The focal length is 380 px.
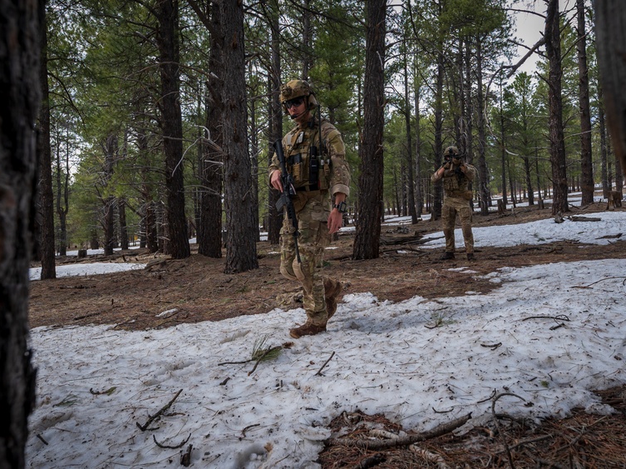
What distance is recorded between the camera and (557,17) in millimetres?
6823

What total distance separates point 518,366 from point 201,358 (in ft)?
7.40

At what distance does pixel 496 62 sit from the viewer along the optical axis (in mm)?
19548

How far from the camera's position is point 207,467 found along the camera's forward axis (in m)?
1.66

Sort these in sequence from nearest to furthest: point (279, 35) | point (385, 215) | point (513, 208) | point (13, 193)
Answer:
point (13, 193) → point (279, 35) → point (513, 208) → point (385, 215)

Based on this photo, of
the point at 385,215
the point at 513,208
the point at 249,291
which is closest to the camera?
the point at 249,291

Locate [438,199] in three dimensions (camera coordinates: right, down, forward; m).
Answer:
(6.56, -1.84, 19.96)

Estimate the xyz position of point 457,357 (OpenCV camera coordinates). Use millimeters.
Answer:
(971, 829, 2561)

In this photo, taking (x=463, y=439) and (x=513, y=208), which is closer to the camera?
(x=463, y=439)

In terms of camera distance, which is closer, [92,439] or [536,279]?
[92,439]

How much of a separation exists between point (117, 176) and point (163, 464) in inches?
426

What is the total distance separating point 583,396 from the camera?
1.97 meters

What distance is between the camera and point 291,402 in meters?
2.19

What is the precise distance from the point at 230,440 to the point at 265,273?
18.0 ft

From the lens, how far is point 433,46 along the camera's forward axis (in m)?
4.17

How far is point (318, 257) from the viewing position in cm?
365

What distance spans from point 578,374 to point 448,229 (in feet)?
19.1

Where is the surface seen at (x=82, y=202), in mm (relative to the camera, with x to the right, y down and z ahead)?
(-16898, -2388, 28104)

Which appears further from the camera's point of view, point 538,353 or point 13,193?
point 538,353

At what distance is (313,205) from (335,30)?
5.72 m

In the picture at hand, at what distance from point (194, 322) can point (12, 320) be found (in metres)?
3.55

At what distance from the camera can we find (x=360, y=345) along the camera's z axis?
3.13m

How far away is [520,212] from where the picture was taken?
1882 centimetres
